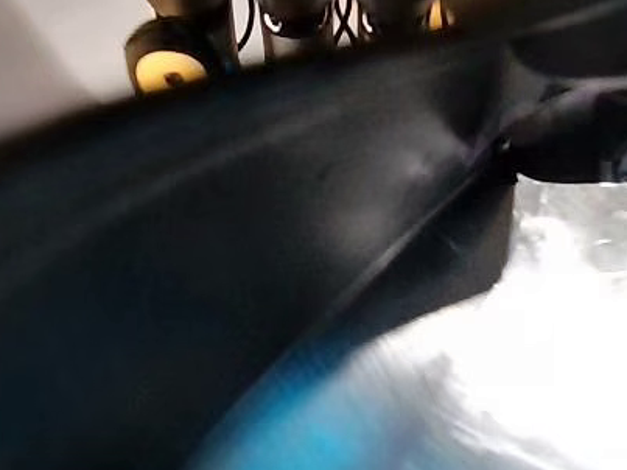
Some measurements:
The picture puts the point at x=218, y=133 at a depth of 3.3 in.
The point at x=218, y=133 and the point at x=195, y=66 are 3.2 in apart.
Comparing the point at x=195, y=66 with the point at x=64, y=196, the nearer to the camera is the point at x=64, y=196.
